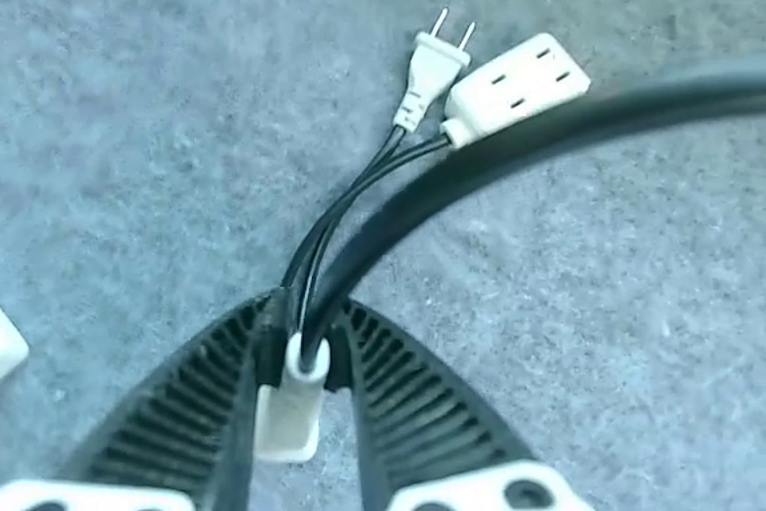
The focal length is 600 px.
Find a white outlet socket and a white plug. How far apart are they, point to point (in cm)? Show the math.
White outlet socket: pixel (516, 86), depth ≈ 22.9 cm
White plug: pixel (289, 400), depth ≈ 12.0 cm
Offset in the image plane ≈ 11.0 cm
Depth offset = 22.9 − 12.0 = 10.9 cm
Straight-line distance = √(offset in the image plane² + depth offset²) = √(11.0² + 10.9²) = 15.5 cm
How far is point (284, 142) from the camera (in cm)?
24.0
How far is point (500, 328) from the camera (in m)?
0.221
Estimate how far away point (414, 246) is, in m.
0.230
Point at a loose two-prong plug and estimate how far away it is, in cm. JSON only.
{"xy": [437, 63], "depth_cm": 24.2}
